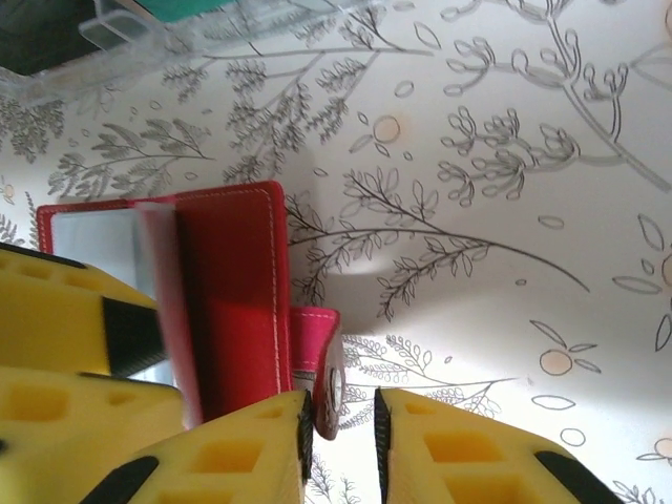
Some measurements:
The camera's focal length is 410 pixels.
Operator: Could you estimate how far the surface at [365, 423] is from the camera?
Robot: About 148 millimeters
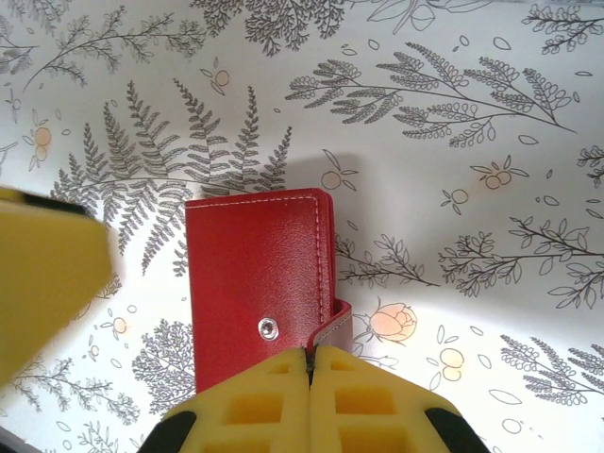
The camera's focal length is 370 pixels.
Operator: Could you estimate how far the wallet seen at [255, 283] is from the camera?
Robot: About 143 millimeters
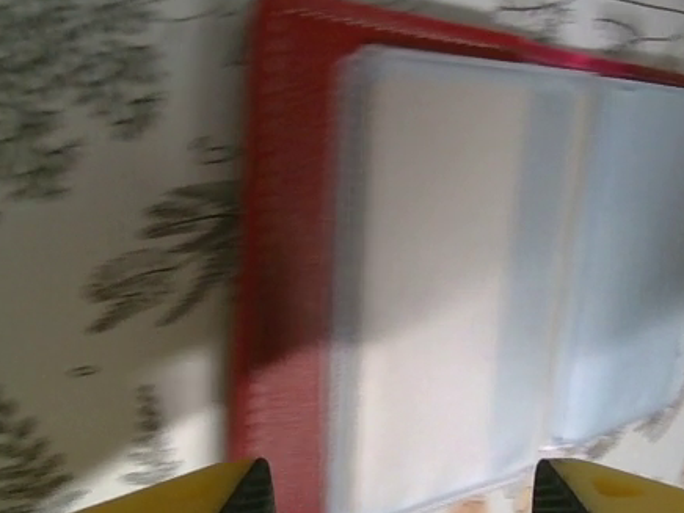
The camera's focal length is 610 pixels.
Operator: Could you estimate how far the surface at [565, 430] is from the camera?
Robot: About 158 millimeters
